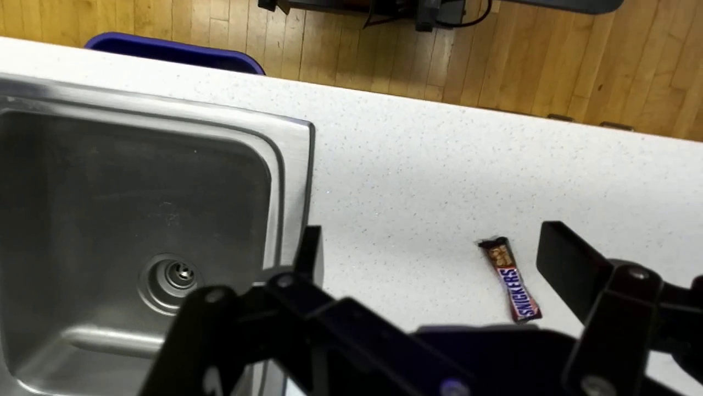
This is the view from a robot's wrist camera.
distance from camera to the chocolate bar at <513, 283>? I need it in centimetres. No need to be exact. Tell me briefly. From the lens, the chocolate bar at <513, 283> is about 49 centimetres away.
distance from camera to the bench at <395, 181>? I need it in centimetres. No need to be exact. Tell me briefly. From the lens, the bench at <395, 181> is about 48 centimetres away.
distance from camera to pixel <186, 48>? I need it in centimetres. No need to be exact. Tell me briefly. From the lens, pixel <186, 48> is about 81 centimetres away.
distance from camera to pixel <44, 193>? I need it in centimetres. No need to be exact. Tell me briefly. From the lens, pixel <44, 193> is about 61 centimetres away.
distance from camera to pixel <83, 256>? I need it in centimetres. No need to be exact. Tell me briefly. From the lens, pixel <83, 256> is about 67 centimetres away.
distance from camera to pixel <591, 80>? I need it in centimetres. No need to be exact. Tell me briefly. From the lens, pixel <591, 80> is about 125 centimetres away.
